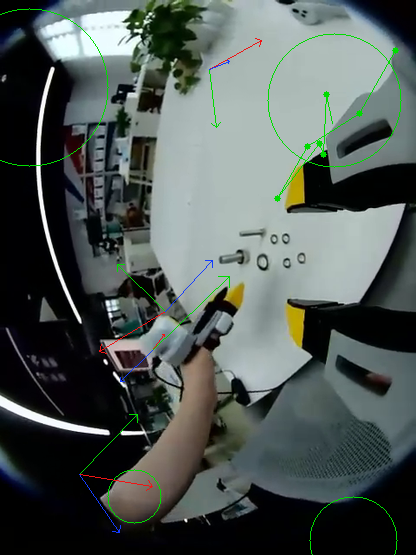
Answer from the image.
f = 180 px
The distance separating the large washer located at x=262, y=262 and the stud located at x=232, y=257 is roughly 65 millimetres.
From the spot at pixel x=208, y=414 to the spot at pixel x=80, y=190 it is 5950 millimetres.
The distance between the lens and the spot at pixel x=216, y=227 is 508 millimetres.
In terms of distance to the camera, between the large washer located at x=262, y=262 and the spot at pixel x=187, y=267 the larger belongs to the spot at pixel x=187, y=267.
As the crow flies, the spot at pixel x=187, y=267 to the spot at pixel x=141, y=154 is 4629 millimetres.
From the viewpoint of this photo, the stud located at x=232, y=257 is 396 millimetres away.
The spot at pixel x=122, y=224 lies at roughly 4031 millimetres from the camera.
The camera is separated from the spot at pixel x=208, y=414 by 203 millimetres.
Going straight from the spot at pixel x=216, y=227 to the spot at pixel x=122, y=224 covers 4169 millimetres.
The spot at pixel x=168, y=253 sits 952 millimetres from the camera.
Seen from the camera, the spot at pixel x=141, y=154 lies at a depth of 4001 millimetres.
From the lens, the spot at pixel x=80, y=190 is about 4192 millimetres away.
